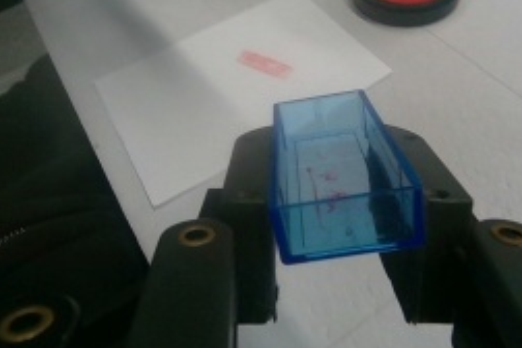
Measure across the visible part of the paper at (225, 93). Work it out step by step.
Physical size ≈ 14.5 cm
Edge pixels: (124, 144), (347, 33)
Size in pixels = sqrt((347 - 124)^2 + (144 - 33)^2) = 249 px
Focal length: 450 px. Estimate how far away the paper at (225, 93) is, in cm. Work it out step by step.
Depth = focal length * physical size / size in pixels = 450 * 14.5 / 249 = 26.2 cm
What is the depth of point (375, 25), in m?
0.28
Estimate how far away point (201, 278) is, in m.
0.06
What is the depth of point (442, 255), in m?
0.08
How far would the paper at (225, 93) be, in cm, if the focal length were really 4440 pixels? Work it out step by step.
Depth = focal length * physical size / size in pixels = 4440 * 14.5 / 249 = 258.6 cm
